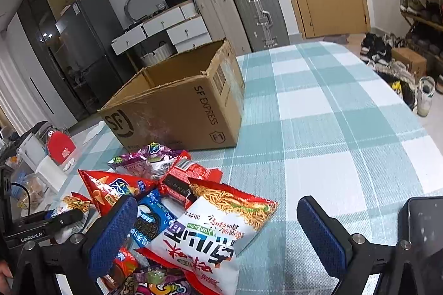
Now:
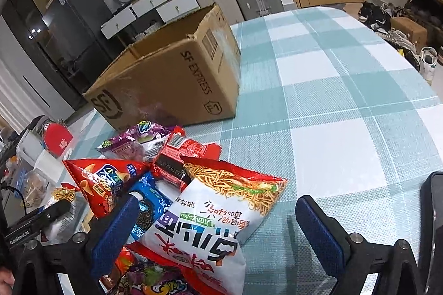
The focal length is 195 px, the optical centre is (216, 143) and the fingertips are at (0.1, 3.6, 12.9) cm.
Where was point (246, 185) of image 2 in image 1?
[242, 205]
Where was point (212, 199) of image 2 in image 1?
[214, 214]
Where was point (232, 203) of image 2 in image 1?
[230, 217]
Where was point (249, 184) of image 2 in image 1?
[245, 203]
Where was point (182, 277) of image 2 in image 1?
[183, 279]
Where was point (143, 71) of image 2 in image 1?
[158, 98]
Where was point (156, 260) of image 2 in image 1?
[161, 263]
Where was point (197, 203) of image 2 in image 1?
[202, 216]
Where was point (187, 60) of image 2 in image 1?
[199, 94]
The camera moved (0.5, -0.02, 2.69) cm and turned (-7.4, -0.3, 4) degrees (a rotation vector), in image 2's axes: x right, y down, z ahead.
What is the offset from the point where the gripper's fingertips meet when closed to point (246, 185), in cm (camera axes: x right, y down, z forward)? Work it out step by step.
In image 1: (242, 205)
Lens distortion: too large to triangulate
Estimated depth ≈ 11.8 cm
Right of the camera = (x - centre x) × depth / focal length = (246 - 216) × 11.8 / 195 = 1.8 cm
Down from the camera = (y - centre y) × depth / focal length = (185 - 143) × 11.8 / 195 = 2.5 cm
From the fingertips = (right, down, depth) - fingertips = (1.8, 2.5, 11.8) - (0.1, 3.6, 12.9) = (1.7, -1.1, -1.1) cm
Between the fingers? maybe
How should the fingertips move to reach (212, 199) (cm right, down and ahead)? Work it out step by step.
In image 1: (214, 214)
Lens distortion: too large to triangulate
Estimated depth ≈ 11.4 cm
Right of the camera = (x - centre x) × depth / focal length = (212 - 216) × 11.4 / 195 = -0.2 cm
Down from the camera = (y - centre y) × depth / focal length = (199 - 143) × 11.4 / 195 = 3.3 cm
From the fingertips = (right, down, depth) - fingertips = (-0.2, 3.3, 11.4) - (0.1, 3.6, 12.9) = (-0.3, -0.3, -1.5) cm
Between the fingers? yes
